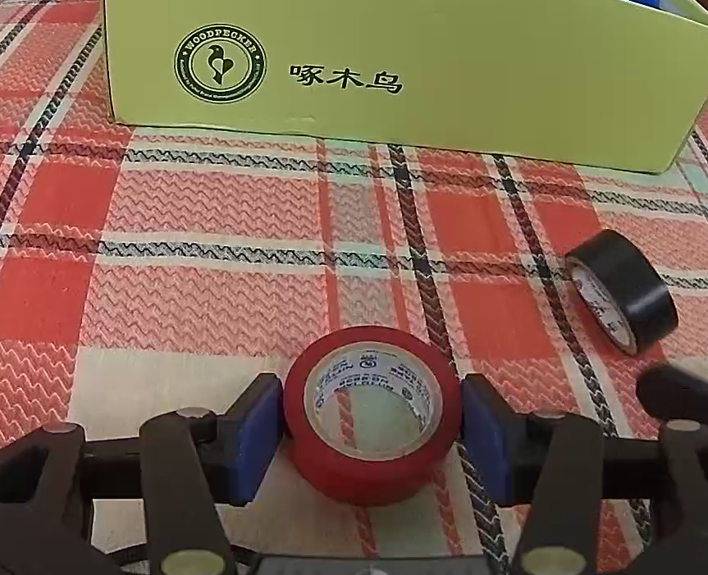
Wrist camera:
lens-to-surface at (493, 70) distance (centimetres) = 23.3
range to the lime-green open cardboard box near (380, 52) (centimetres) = 22.3
